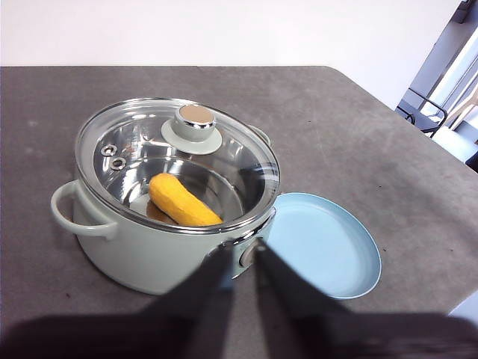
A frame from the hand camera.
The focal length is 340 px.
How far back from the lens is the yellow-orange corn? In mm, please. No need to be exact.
413
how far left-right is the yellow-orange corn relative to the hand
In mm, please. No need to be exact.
left by 75
